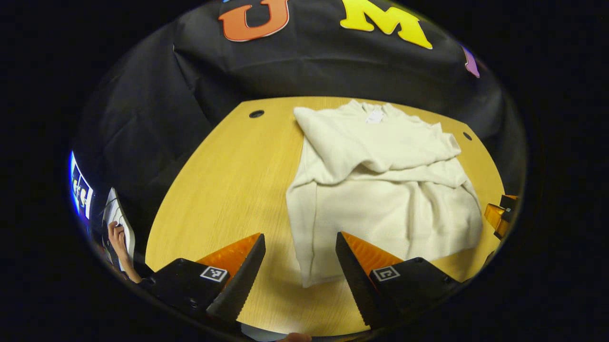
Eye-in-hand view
Does the table at (x=228, y=180) or the garment at (x=380, y=190) sit farther from the camera?
The table is the more distant one.
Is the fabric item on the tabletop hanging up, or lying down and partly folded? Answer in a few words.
Lying down, partly folded
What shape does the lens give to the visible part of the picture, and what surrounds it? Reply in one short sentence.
The wide-angle view is rounded, with black around its edges.
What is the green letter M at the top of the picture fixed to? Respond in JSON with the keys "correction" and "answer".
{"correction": "The letter M is yellow, not green.", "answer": "It is on a black cloth-like backdrop."}
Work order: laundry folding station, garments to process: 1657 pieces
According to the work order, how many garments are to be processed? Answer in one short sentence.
The work order calls for 1657 pieces to be processed.
